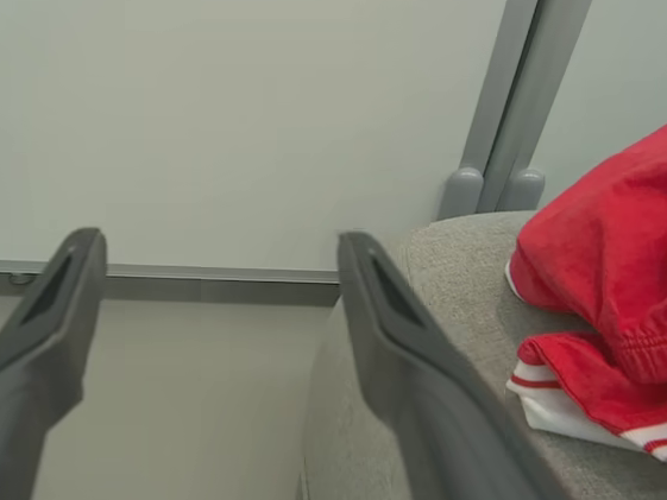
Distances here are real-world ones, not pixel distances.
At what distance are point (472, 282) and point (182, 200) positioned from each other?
0.39 m

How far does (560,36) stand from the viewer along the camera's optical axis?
0.62 m

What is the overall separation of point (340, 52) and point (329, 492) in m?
0.40

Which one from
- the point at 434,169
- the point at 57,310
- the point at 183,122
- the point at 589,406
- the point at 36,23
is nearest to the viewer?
the point at 57,310

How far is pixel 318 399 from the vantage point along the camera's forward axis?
45.4 centimetres

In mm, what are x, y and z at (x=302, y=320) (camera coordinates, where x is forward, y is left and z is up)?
(789, 42, -92)

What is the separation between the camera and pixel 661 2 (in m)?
0.61

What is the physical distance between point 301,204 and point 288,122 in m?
0.11

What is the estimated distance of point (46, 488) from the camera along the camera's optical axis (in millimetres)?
549

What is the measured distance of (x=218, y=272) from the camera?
734mm

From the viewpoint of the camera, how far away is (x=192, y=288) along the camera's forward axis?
31.37 inches

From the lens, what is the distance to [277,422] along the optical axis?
66.1 centimetres

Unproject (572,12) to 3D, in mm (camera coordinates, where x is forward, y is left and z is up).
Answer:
(603, -227, 230)

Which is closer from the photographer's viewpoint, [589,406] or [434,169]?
[589,406]

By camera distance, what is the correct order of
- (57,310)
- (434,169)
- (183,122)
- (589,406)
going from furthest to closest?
1. (434,169)
2. (183,122)
3. (589,406)
4. (57,310)

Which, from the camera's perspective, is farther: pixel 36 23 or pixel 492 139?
pixel 492 139

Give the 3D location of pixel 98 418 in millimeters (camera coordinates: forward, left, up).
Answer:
(620, 256, -188)

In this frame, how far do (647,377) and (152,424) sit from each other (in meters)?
0.51

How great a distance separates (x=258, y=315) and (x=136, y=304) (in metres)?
0.17

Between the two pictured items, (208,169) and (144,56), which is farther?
(208,169)

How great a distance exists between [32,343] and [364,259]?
2.17 inches

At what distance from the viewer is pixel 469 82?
2.070 feet

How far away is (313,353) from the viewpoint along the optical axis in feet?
2.45
